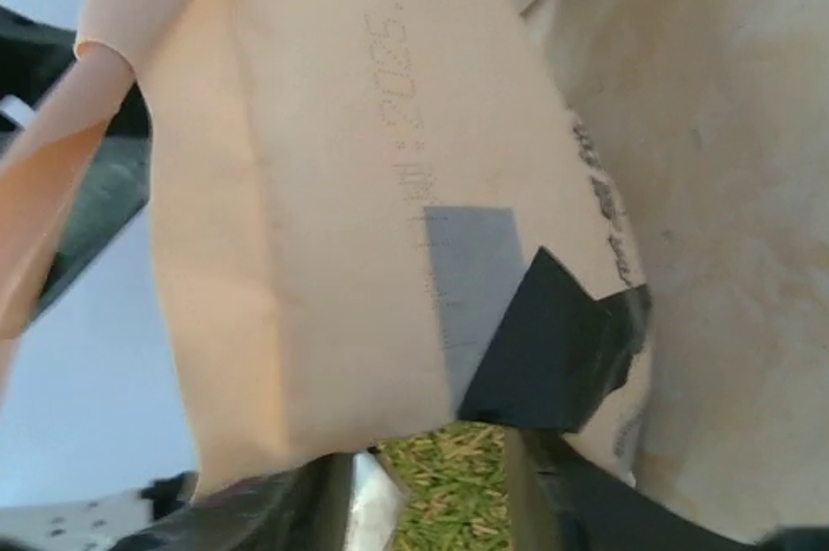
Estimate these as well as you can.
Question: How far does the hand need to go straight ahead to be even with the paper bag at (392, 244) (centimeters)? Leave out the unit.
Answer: 1.0

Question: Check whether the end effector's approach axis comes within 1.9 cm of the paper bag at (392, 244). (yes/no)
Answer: No.

